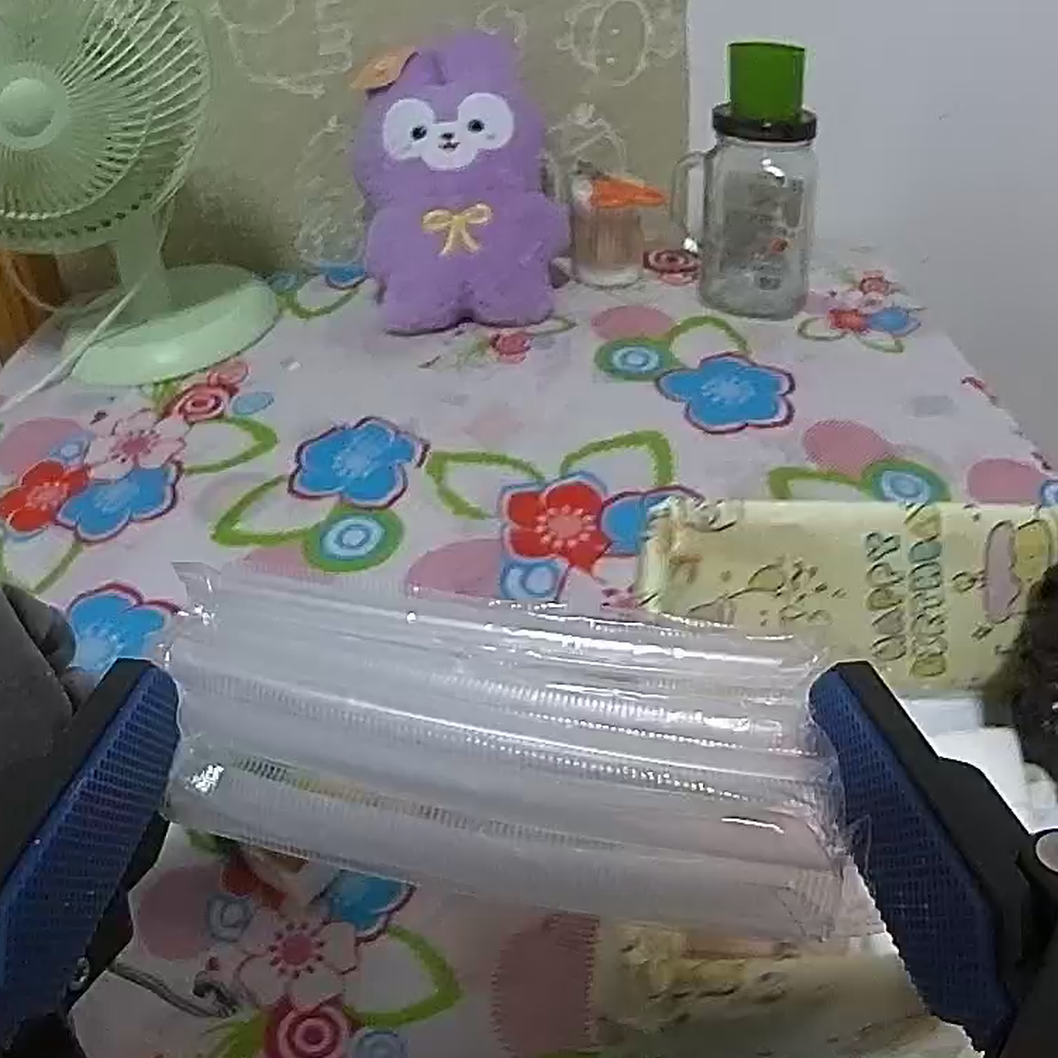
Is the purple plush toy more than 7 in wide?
no
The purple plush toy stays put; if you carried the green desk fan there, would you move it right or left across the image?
right
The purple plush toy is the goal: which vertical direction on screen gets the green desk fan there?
down
